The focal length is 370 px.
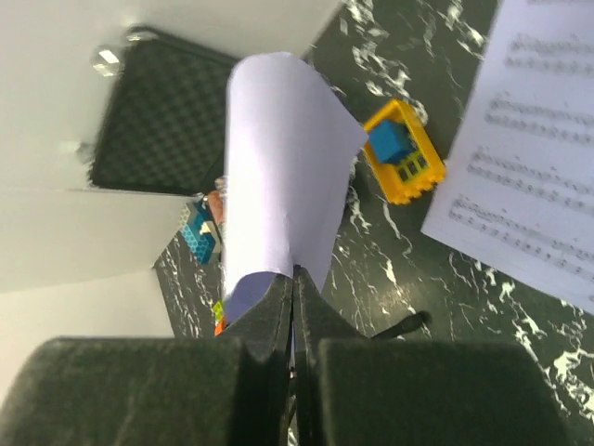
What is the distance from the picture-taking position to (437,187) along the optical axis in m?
0.41

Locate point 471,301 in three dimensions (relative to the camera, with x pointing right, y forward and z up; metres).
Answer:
(0.188, 0.389, -0.080)

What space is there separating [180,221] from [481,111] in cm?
64.2

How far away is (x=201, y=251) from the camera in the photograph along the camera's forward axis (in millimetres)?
749

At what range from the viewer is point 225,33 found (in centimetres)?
47.5

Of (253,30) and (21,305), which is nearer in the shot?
(253,30)

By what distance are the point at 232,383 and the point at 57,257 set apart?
95.1 cm

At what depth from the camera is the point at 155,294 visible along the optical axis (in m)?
1.07

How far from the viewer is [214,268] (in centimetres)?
79.2

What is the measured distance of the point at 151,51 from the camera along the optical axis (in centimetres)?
44.3

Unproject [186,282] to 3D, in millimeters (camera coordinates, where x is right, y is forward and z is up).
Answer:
(-277, 903, -139)

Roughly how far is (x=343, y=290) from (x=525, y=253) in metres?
0.24

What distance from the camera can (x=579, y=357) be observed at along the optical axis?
0.32 m

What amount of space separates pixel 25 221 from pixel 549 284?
805 millimetres

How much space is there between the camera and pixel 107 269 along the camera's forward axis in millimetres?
973

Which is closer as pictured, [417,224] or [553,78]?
[553,78]

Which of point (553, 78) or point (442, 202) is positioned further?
point (442, 202)

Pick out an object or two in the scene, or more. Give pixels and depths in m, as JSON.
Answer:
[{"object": "page", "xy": [278, 177], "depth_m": 0.153}]
